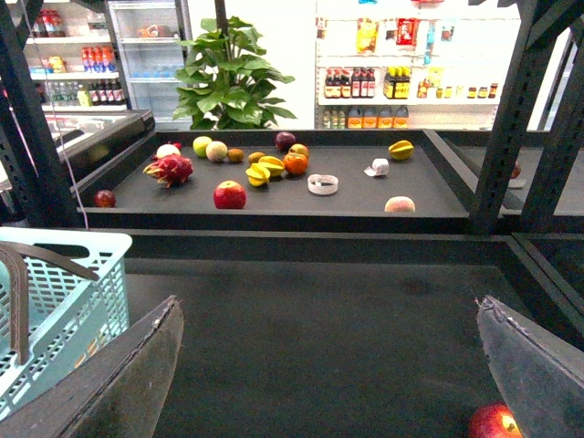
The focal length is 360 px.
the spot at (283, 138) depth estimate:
57.2 in
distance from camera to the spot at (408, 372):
23.3 in
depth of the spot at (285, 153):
57.2 in
